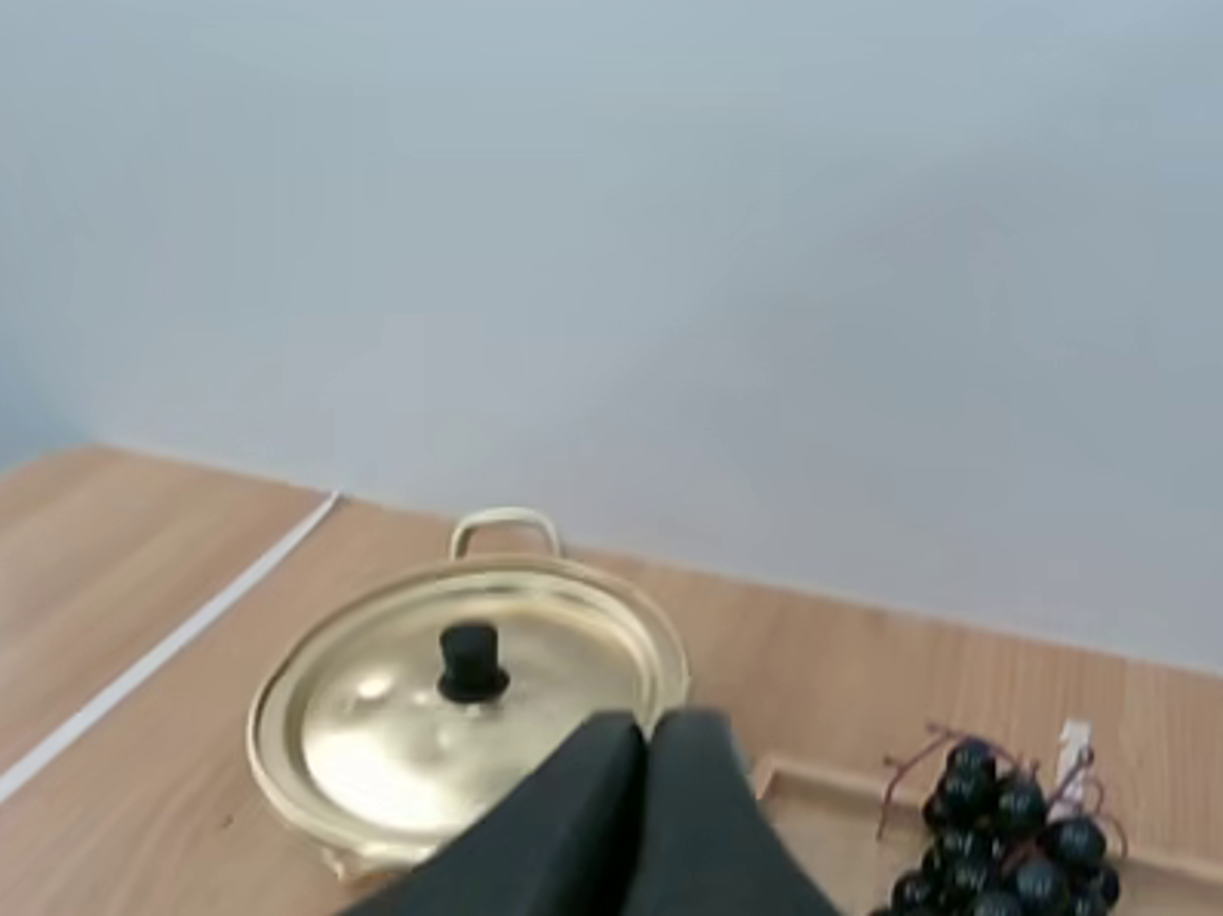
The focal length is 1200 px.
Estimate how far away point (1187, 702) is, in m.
0.583
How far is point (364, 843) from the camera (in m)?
0.395
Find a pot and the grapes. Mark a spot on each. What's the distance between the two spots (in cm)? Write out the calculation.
Pot: at (413, 723), depth ≈ 45.3 cm
Grapes: at (1003, 892), depth ≈ 41.3 cm
Gap in the image plane ≈ 22.3 cm
Depth gap = 45.3 - 41.3 = 4.0 cm
Distance = √(gap in the image plane² + depth gap²) = √(22.3² + 4.0²) = 22.7 cm
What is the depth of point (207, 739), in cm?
54.8
